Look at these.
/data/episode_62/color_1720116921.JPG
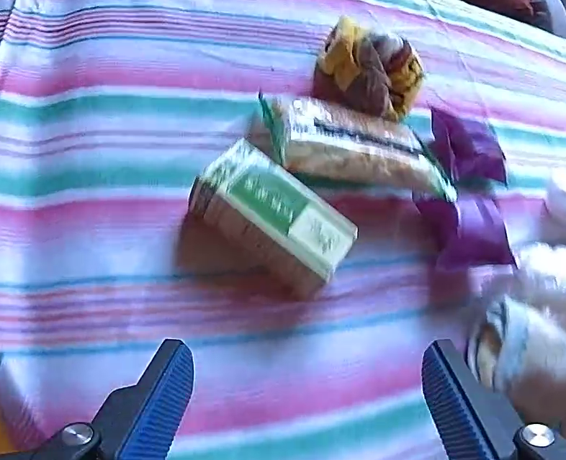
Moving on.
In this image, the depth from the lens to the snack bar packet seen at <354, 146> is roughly 8.9 in.
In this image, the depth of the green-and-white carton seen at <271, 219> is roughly 7.5 in.
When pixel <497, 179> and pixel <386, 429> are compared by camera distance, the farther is pixel <497, 179>.
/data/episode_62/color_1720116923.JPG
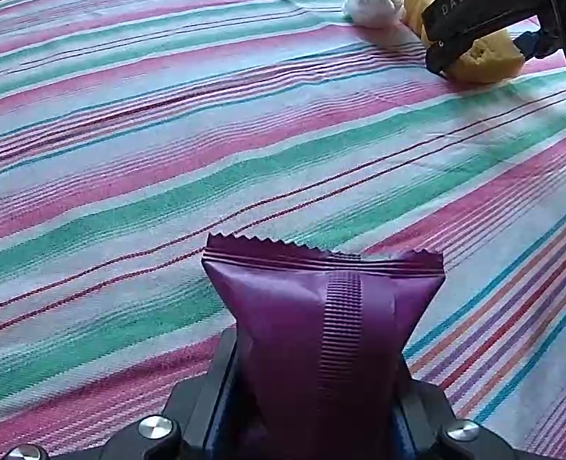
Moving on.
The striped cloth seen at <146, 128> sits 7.8 in from the camera.
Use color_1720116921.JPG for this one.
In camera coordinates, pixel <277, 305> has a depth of 8.1 in.
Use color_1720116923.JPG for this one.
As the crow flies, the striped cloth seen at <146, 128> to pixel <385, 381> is 6.4 in.
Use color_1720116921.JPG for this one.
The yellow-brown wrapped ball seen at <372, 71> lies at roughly 9.3 in from the camera.
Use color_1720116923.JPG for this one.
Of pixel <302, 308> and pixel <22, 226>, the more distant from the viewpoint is pixel <22, 226>.
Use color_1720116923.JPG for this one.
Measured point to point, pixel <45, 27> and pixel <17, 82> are 3.4 in apart.
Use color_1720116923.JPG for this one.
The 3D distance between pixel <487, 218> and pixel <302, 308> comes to 5.2 in.
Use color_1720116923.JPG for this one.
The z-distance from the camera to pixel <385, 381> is 3.2 in.
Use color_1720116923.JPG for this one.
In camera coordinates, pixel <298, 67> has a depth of 10.1 in.
